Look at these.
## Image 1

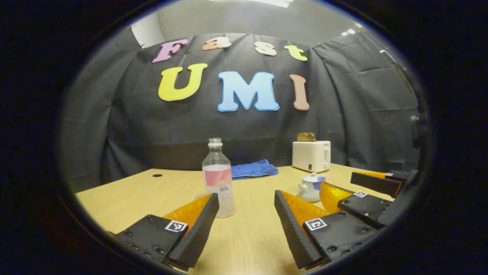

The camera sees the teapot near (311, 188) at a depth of 27 cm.
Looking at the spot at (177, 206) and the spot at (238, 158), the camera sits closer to the spot at (177, 206).
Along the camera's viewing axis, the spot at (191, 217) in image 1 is 8 cm out.
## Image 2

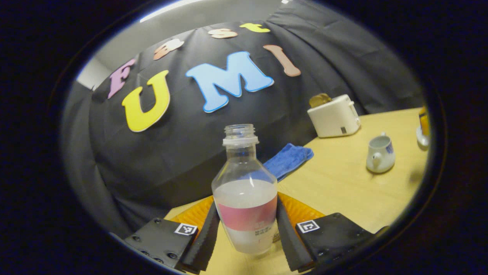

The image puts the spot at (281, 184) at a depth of 31 cm.
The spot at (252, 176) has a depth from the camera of 9 cm.
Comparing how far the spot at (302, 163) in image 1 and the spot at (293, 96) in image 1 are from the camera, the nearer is the spot at (302, 163) in image 1.
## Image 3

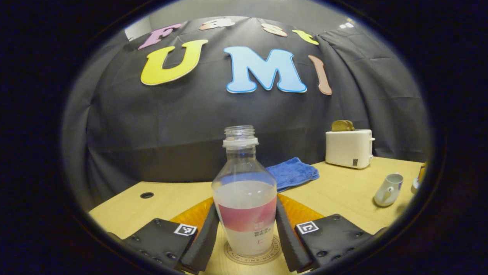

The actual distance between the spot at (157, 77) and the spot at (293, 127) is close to 58 cm.
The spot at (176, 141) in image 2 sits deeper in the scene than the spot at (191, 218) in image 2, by 36 cm.
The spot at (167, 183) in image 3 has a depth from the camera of 37 cm.
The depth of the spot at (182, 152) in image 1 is 67 cm.
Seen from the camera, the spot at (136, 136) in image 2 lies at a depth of 42 cm.
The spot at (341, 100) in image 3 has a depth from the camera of 47 cm.
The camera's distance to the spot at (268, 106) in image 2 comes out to 47 cm.
